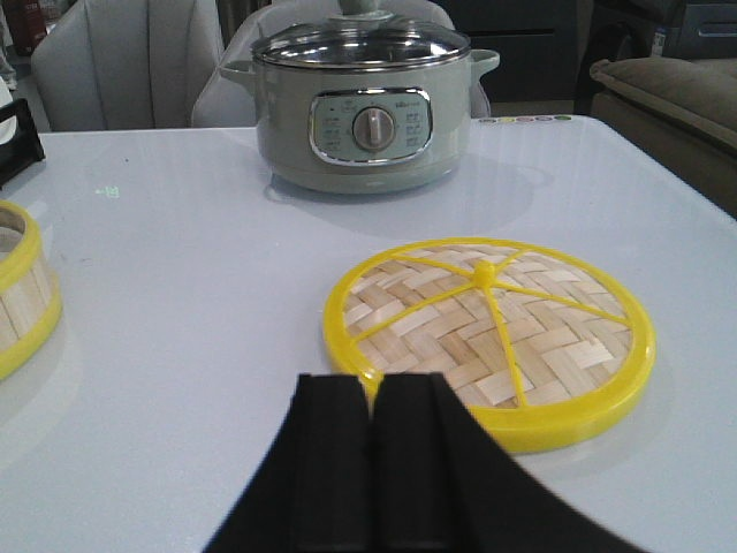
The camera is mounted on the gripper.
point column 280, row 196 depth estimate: 628 mm.
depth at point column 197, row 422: 337 mm.
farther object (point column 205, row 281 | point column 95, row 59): Point column 95, row 59.
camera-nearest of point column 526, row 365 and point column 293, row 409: Point column 293, row 409.
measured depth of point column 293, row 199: 621 mm.
